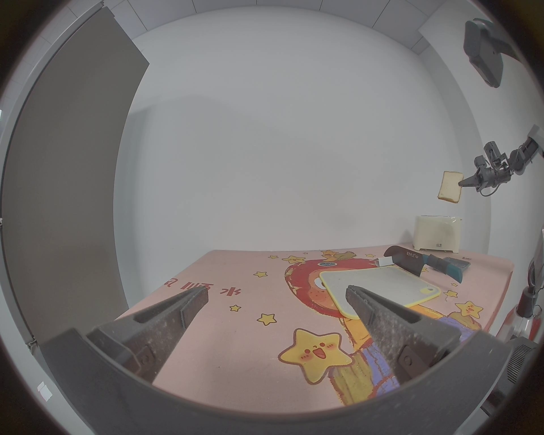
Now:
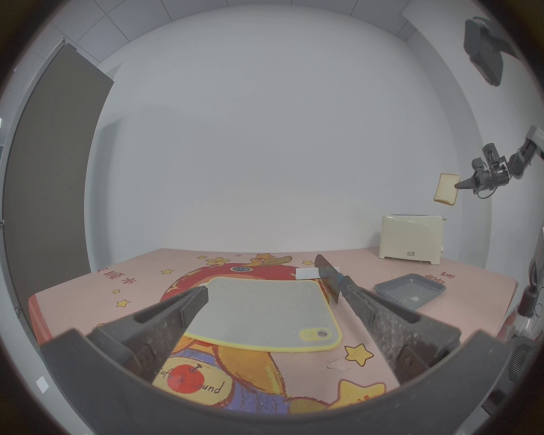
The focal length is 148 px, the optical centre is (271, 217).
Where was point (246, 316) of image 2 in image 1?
[383, 292]
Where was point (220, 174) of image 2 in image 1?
[284, 175]
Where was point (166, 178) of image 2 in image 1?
[221, 175]
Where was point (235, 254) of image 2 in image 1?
[301, 252]
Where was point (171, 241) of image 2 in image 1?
[227, 242]
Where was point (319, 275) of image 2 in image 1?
[393, 262]
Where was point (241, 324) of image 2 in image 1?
[388, 297]
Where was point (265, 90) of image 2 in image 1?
[318, 98]
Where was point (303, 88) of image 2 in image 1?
[350, 101]
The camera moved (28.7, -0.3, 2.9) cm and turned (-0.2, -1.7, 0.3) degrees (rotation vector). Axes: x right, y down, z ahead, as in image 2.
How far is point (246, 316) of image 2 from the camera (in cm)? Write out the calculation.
Same point in image 1: (383, 292)
Lens distortion: too large to triangulate
Estimated depth ≈ 21.0 cm
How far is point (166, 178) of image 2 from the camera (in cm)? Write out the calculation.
Same point in image 1: (221, 175)
Lens distortion: too large to triangulate
Estimated depth ≈ 58.6 cm
